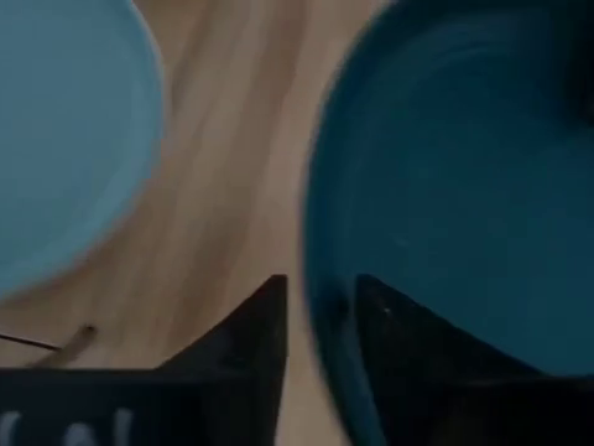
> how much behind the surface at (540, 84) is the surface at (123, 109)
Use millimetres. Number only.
24
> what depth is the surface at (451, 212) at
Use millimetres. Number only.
142
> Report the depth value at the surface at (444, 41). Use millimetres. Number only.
140
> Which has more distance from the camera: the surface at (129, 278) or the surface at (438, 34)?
surface at (129, 278)
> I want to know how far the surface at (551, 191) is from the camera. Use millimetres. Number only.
156
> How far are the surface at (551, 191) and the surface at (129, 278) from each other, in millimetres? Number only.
212
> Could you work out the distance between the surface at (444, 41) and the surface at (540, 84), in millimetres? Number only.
47
